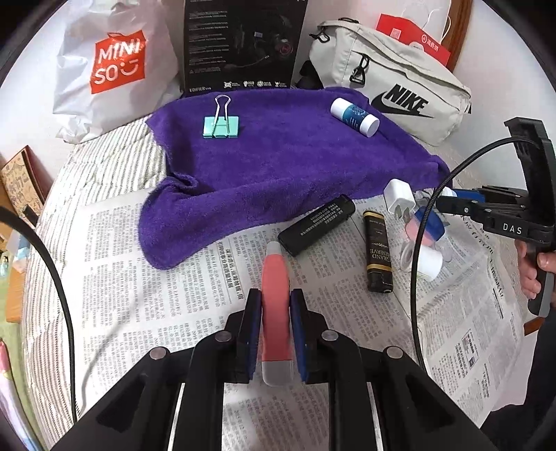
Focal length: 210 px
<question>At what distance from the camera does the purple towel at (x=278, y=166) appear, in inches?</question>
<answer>8.2</answer>
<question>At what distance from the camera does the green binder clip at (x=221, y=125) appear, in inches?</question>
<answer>8.7</answer>
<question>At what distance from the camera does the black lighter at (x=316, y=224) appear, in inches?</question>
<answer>6.6</answer>
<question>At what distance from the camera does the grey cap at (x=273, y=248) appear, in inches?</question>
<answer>5.4</answer>
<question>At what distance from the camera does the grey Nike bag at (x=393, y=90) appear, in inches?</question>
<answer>11.1</answer>
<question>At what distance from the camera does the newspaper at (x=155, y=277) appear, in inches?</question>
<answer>5.4</answer>
